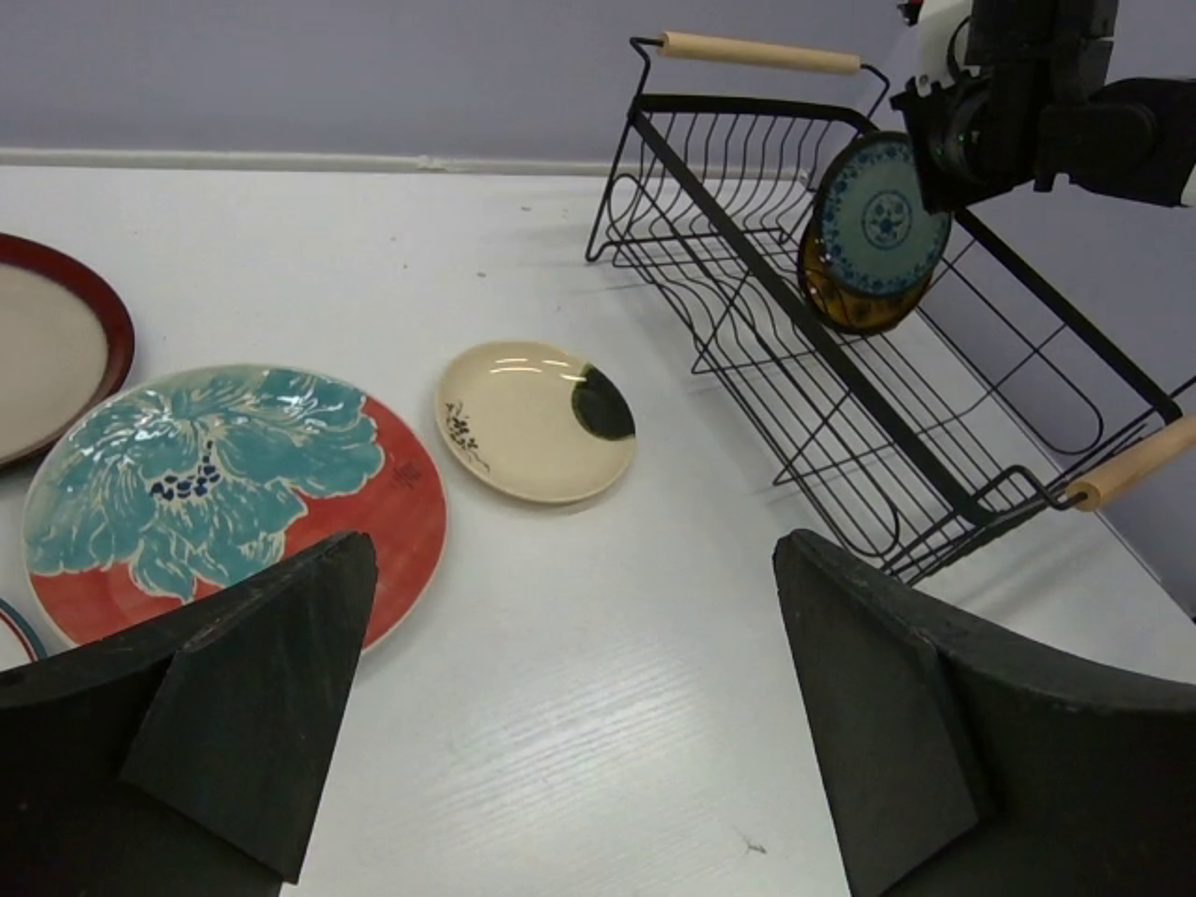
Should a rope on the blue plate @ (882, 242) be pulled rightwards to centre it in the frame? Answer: no
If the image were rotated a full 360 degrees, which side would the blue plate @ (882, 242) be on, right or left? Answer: right
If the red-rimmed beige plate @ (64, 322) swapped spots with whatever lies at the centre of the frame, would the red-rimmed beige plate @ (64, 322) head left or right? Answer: right
